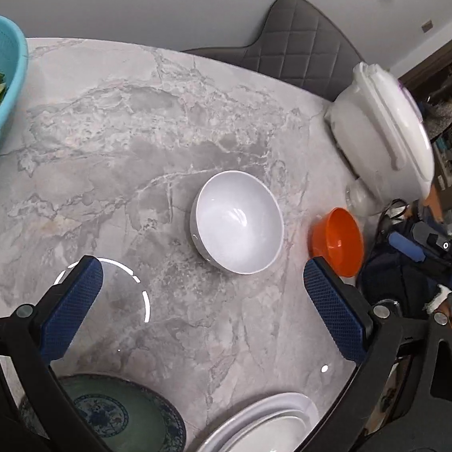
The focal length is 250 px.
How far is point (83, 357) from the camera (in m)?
0.170
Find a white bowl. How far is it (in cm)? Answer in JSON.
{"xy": [236, 216], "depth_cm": 30.1}
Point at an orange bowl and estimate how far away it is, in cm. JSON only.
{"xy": [336, 236], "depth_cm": 37.0}
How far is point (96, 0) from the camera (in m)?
0.519
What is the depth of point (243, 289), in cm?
27.4
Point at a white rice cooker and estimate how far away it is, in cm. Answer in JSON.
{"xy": [374, 119], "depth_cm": 38.4}
